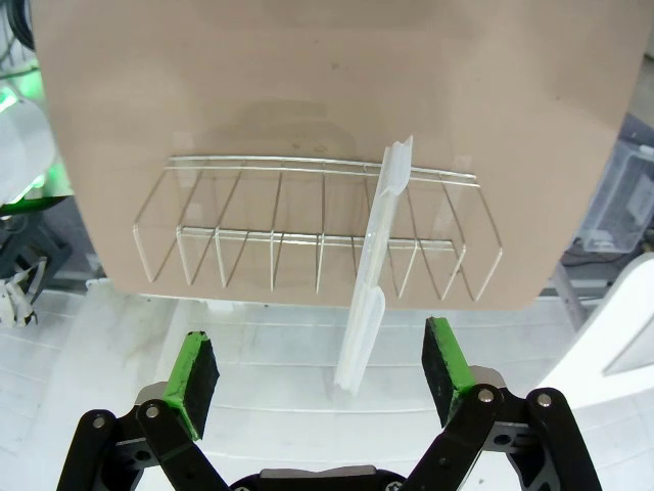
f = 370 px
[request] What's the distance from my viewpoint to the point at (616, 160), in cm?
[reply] Close to 113.4 cm.
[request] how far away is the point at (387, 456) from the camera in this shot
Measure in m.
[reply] Somewhere near 1.232 m.
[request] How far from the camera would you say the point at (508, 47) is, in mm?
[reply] 256 mm or so.
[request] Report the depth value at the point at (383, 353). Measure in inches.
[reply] Depth: 62.2 in.
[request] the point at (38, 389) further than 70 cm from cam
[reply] Yep
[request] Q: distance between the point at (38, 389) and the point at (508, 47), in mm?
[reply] About 2039 mm.
